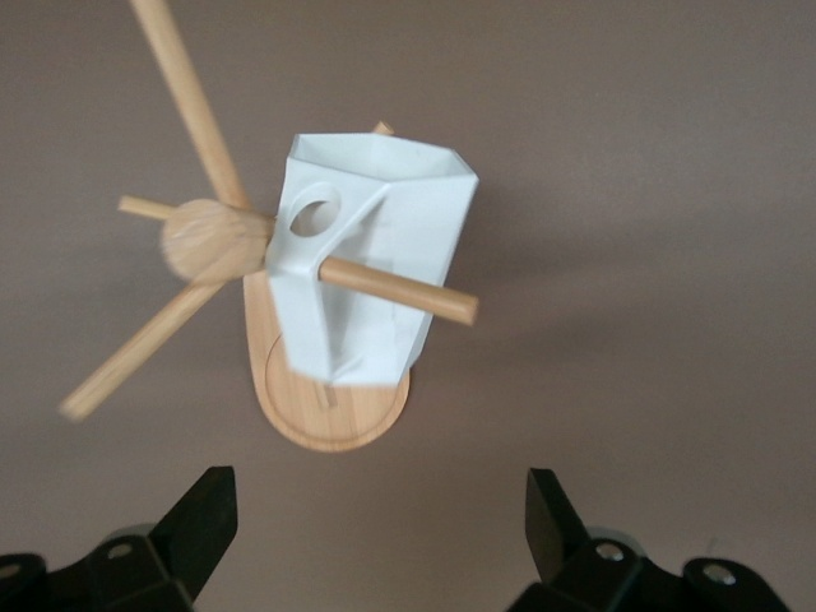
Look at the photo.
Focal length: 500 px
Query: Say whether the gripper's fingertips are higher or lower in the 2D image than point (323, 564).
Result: Higher
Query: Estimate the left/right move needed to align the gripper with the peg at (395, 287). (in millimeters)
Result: Right: 5 mm
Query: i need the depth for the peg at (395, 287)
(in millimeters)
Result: Approximately 163 mm
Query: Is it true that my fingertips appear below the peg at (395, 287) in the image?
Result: Yes
